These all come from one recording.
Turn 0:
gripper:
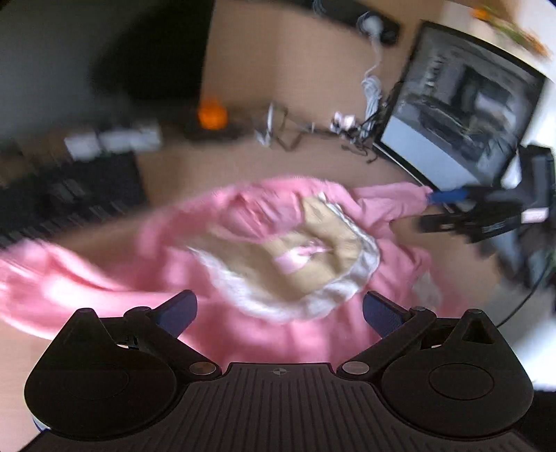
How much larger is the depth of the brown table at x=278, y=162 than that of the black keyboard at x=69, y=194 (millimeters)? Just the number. 262
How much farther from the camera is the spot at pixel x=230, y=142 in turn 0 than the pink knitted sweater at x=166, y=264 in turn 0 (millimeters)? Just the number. 212
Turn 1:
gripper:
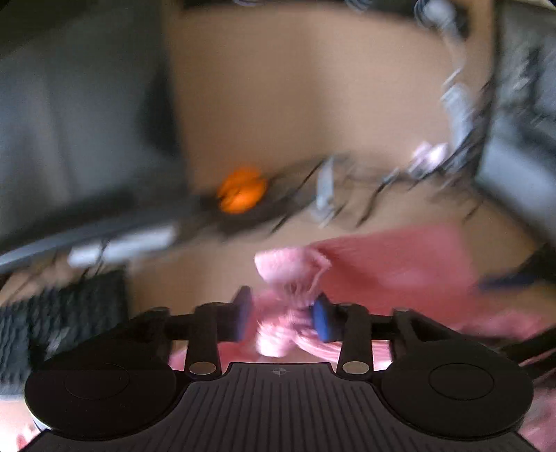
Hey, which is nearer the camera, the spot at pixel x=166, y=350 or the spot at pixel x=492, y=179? spot at pixel x=166, y=350
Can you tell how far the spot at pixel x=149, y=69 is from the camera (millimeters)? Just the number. 165
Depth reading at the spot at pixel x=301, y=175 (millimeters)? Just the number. 406
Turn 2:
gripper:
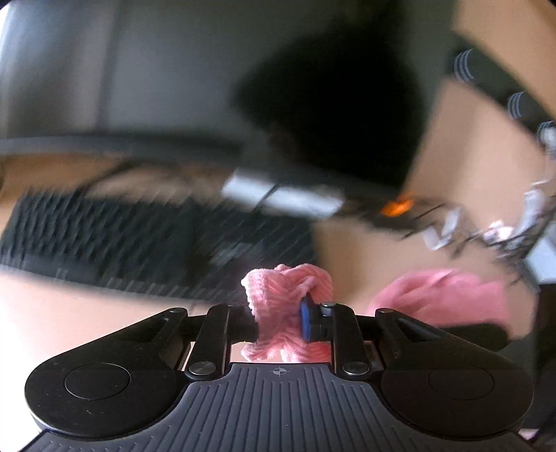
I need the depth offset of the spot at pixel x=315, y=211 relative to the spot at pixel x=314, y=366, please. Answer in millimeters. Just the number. 351
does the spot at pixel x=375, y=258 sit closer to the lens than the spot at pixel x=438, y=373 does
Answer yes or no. no
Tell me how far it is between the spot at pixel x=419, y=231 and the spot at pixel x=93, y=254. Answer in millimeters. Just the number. 547
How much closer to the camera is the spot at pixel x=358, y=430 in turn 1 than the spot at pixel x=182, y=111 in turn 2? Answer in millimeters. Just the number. 216
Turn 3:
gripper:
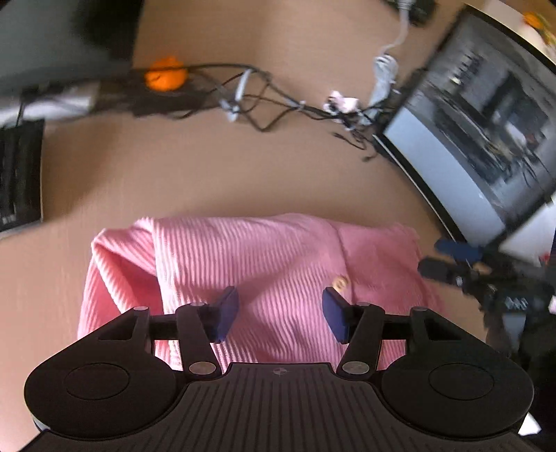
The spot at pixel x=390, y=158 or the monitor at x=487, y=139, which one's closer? monitor at x=487, y=139
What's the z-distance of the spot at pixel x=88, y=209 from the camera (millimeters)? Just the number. 192
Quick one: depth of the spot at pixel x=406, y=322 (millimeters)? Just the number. 88
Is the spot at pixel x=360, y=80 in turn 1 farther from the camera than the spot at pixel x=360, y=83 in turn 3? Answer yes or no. no
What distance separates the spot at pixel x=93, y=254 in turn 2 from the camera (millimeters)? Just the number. 231
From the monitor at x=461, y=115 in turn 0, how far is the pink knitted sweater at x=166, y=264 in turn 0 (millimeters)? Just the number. 664
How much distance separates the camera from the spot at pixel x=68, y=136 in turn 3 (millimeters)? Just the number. 224
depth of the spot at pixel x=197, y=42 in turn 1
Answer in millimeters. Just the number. 247
